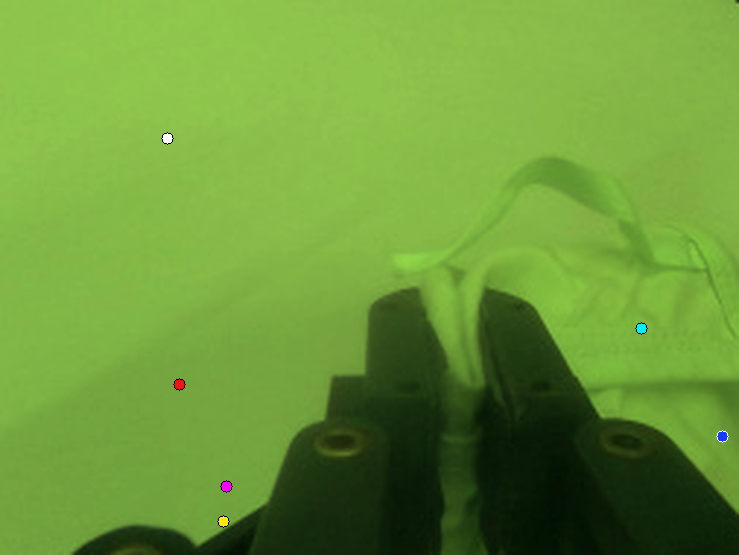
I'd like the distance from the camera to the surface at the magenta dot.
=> About 6 inches.
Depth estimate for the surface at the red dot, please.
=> About 6 inches.
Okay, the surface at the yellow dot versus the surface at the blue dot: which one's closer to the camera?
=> The surface at the blue dot.
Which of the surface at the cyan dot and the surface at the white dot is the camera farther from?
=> The surface at the white dot.
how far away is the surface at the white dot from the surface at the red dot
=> About 4 inches.
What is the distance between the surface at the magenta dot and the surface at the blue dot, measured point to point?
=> About 4 inches.
